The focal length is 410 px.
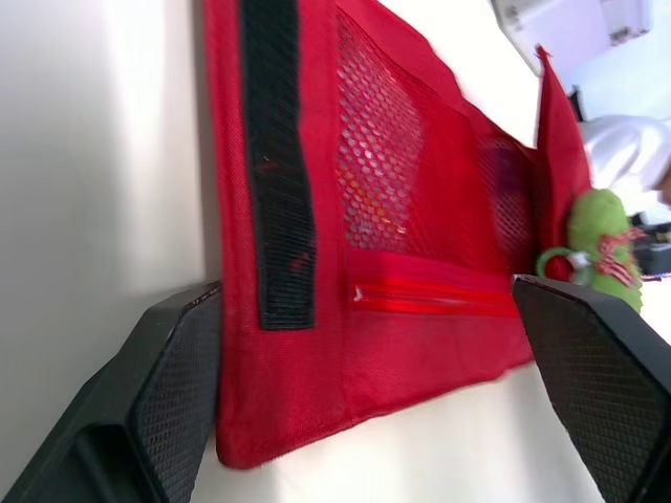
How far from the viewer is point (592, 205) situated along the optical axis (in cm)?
22.3

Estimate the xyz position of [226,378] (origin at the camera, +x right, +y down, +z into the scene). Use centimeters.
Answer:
(-2.3, 2.7, 8.7)

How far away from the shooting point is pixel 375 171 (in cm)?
14.5

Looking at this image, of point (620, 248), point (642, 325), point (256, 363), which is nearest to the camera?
point (642, 325)

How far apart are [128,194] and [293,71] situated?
0.185 ft

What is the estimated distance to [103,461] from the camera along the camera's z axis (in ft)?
0.19

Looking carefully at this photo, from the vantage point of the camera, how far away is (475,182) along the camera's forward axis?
214 millimetres

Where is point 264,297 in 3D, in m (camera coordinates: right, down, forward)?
(-0.017, 0.010, 0.095)

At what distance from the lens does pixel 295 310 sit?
0.10 meters

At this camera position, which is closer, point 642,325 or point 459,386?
point 642,325

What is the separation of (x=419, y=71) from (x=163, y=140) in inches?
5.38

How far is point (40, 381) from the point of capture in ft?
0.22

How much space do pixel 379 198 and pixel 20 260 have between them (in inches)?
4.04

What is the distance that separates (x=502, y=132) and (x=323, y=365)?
0.21 m

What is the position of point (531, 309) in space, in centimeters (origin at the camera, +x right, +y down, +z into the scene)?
(4.5, 1.3, 9.5)

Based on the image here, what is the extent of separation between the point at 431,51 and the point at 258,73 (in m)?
0.13

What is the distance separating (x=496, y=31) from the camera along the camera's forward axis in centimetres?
44.7

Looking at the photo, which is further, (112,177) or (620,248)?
(620,248)

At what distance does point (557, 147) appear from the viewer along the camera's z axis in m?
0.23

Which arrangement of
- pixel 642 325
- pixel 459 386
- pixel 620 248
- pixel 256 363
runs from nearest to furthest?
pixel 642 325 < pixel 256 363 < pixel 459 386 < pixel 620 248

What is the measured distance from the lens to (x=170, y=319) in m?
0.07

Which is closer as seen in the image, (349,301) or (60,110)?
(60,110)
